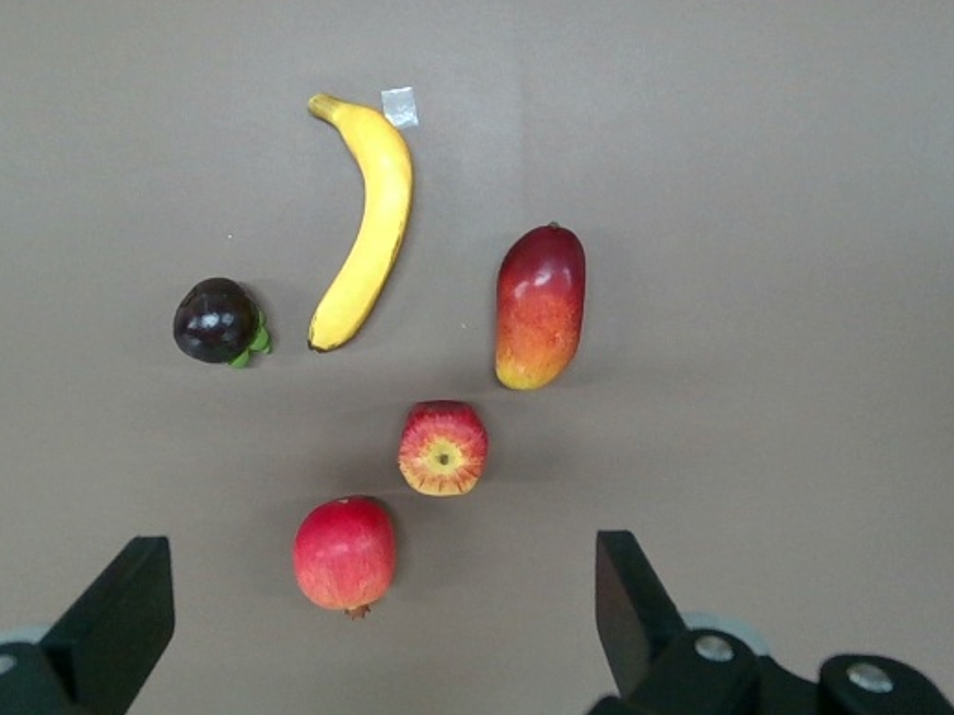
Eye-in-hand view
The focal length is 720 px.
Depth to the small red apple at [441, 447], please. Around 50.2 centimetres.
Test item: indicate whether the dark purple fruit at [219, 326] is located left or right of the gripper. Left for the dark purple fruit at [219, 326].
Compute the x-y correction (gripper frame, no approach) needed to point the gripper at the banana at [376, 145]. To center the banana at [376, 145] on the tool axis, the gripper moves 3.1 centimetres to the left and 12.6 centimetres up.
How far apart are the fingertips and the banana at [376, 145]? Close to 38.1 centimetres.
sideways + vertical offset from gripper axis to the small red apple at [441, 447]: Move 1.5 centimetres to the right and 8.5 centimetres down.
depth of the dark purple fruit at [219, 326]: Somewhere near 50.7 centimetres.
